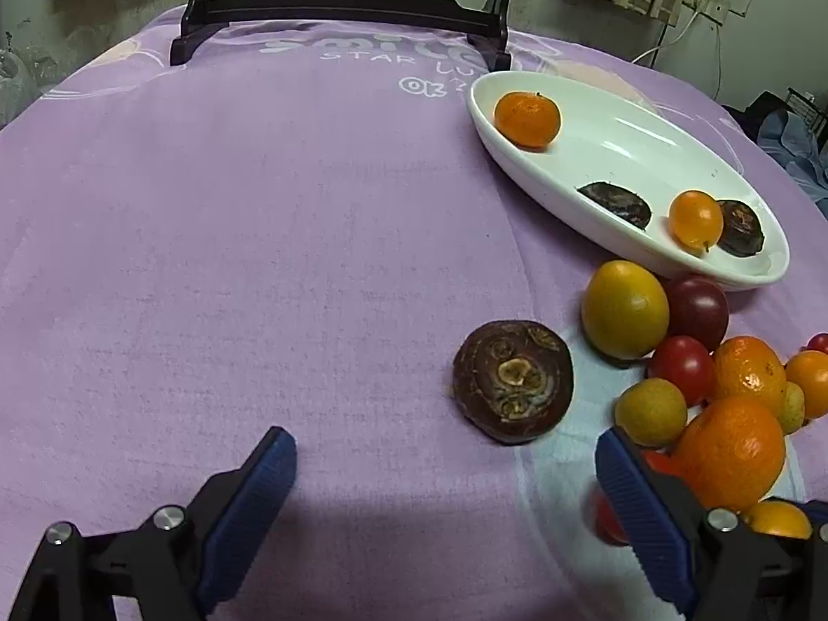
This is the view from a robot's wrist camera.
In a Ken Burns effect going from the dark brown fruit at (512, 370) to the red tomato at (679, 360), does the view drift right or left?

right

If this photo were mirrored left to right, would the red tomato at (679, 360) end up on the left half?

yes

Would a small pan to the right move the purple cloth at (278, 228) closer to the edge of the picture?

yes

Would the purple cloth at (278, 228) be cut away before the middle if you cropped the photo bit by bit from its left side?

yes

